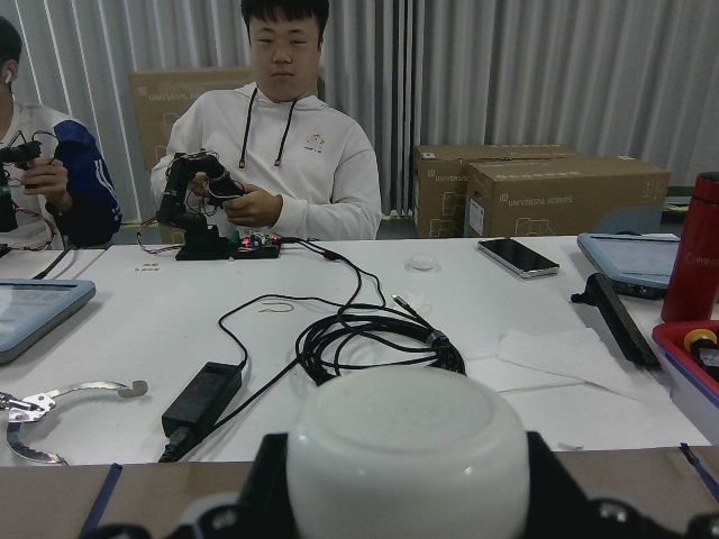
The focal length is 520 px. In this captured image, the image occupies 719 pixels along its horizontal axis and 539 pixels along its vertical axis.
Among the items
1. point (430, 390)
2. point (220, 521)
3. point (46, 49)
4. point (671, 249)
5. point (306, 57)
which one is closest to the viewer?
point (220, 521)

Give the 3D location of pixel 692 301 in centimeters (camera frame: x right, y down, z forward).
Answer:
(47.3, 4.6, 74.5)

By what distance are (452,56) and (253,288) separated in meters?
2.589

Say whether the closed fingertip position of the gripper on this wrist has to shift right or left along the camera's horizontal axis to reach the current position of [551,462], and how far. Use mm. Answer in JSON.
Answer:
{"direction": "right", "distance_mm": 36}

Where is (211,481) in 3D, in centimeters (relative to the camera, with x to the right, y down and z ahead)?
(-12.1, 17.1, 42.2)

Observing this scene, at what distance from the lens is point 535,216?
8.372 feet

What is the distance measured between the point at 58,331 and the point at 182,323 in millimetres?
178

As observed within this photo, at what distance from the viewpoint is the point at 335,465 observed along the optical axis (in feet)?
0.356

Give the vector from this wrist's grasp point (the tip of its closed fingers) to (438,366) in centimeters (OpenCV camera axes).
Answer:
(8.7, 6.8, 51.5)

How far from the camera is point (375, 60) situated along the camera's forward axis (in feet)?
9.917

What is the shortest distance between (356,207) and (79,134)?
78.5cm

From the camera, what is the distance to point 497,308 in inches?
32.47

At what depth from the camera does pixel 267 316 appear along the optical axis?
2.680 feet

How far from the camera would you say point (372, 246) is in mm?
1068

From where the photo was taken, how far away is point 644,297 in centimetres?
84.0

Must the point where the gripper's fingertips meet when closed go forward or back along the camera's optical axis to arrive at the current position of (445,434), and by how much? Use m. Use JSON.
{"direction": "back", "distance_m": 0.047}

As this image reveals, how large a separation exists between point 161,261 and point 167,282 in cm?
10.3

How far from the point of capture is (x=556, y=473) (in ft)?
0.414

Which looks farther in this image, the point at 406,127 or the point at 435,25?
the point at 406,127

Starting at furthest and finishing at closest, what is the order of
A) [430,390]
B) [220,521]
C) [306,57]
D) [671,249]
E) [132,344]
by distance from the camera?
[306,57] > [671,249] > [132,344] > [430,390] > [220,521]

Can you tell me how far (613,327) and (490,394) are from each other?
2.270ft

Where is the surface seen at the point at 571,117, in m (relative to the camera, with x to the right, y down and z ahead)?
(1.289, -0.939, 3.216)

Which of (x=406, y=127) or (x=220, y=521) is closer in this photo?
(x=220, y=521)

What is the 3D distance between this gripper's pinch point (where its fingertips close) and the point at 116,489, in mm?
350

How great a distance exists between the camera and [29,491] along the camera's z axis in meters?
0.413

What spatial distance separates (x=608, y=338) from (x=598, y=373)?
0.094 m

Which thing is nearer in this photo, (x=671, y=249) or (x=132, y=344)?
(x=132, y=344)
